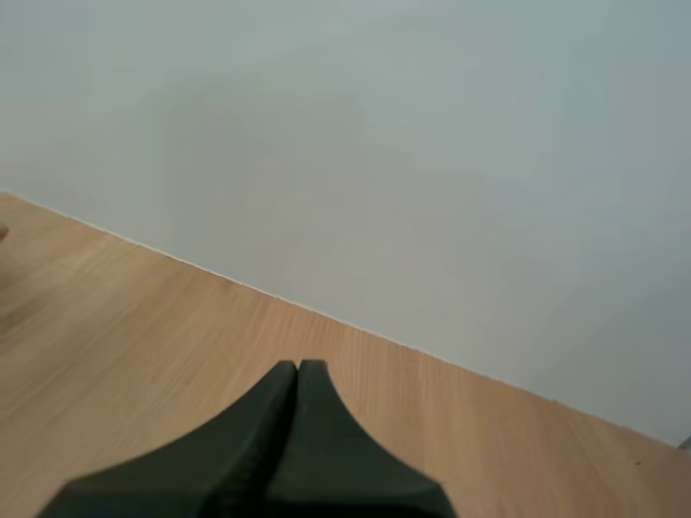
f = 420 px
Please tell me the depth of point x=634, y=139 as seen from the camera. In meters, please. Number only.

0.339

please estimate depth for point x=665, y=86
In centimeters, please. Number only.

31.9

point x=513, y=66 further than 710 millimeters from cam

no

